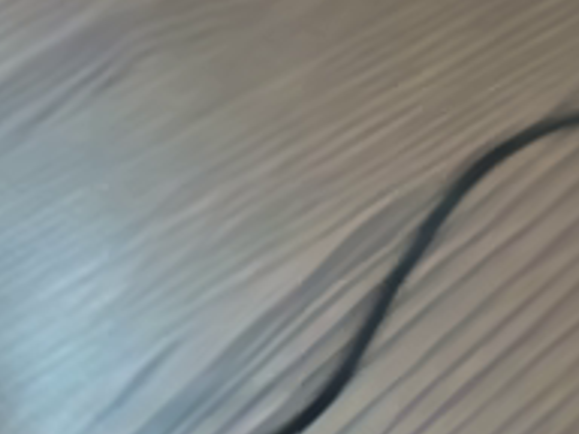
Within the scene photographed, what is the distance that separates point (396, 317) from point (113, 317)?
3.80 inches

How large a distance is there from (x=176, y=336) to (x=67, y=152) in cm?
6.7

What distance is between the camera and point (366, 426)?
32.2cm

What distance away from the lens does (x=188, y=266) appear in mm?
317

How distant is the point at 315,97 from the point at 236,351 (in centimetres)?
9.3

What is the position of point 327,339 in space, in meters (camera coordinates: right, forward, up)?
(0.013, 0.326, -0.041)

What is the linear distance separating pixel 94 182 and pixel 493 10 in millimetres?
166

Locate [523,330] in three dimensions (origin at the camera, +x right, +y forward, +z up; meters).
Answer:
(0.084, 0.349, -0.041)

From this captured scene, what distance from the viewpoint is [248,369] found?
315mm

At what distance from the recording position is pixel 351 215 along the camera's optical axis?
0.34m

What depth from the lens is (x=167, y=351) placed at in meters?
0.31

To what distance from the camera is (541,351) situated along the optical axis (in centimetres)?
34.9

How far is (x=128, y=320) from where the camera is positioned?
1.006 ft

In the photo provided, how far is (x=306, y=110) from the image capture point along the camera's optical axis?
34.4 cm

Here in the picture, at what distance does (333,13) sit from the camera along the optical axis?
0.36m

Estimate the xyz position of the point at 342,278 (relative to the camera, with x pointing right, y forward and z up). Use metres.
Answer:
(0.018, 0.332, -0.022)
